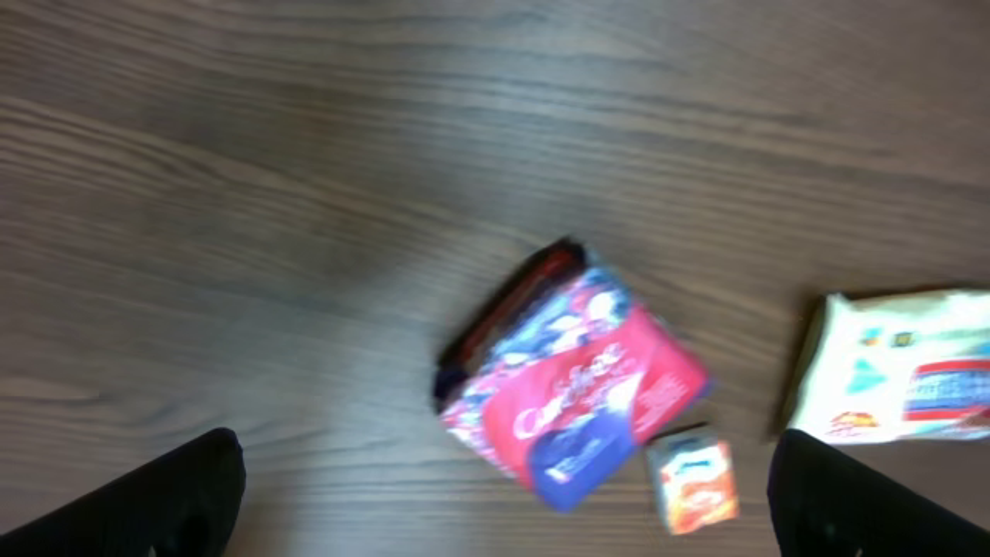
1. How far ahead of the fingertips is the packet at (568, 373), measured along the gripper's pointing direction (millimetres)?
about 152 mm
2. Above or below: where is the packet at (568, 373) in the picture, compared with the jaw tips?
above
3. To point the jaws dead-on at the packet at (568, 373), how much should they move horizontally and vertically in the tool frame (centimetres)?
right 3.9 cm, then down 9.3 cm
